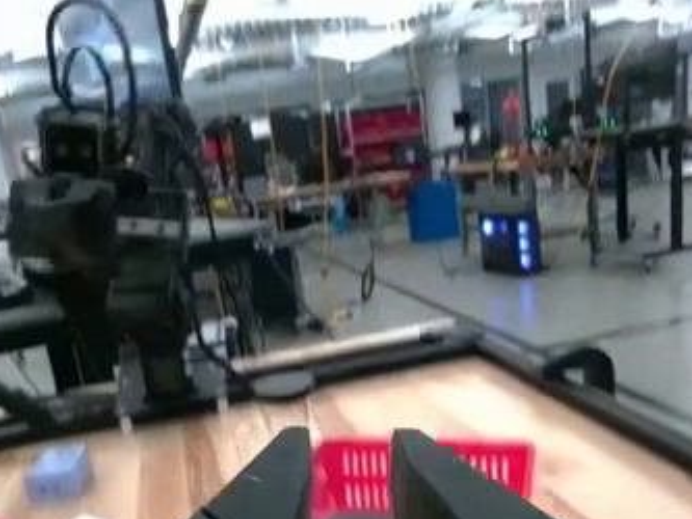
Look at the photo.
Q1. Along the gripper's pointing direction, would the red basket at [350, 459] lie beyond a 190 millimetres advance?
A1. Yes

